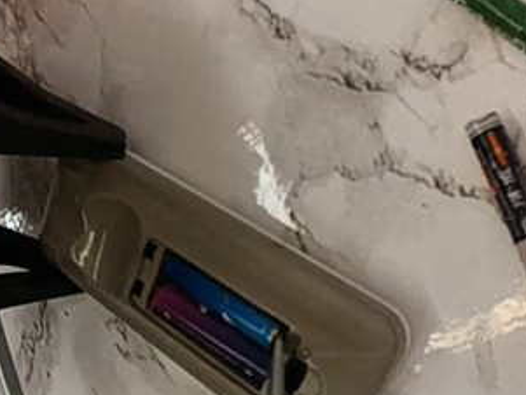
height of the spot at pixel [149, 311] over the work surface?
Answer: 0.7 in
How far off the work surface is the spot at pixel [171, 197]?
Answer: 0.6 in
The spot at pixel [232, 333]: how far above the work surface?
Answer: 0.6 in
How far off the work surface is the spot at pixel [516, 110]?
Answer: 0.0 in
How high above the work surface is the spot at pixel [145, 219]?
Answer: 0.7 in
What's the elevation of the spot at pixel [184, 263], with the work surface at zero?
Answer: 0.7 in
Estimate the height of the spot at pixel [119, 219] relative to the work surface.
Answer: 0.7 in
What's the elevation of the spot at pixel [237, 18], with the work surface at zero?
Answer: 0.0 in
